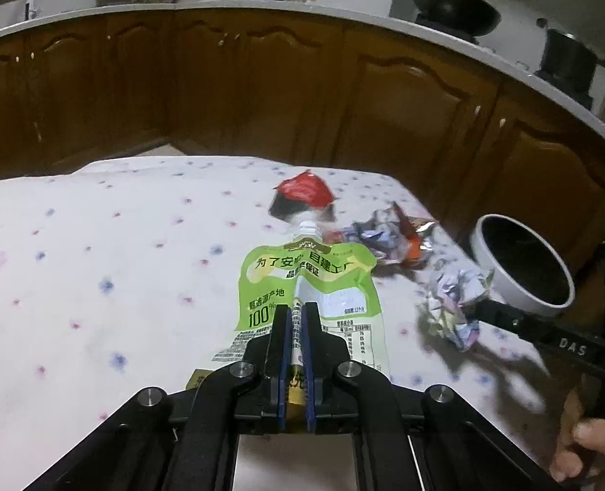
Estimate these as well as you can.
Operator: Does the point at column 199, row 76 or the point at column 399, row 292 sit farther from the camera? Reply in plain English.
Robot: The more distant is the point at column 199, row 76.
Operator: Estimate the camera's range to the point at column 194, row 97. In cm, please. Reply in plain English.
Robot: The depth is 115cm.
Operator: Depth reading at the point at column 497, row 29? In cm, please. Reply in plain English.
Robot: I'd estimate 77cm.
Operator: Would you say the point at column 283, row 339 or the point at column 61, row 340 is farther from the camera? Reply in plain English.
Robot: The point at column 61, row 340 is deeper.
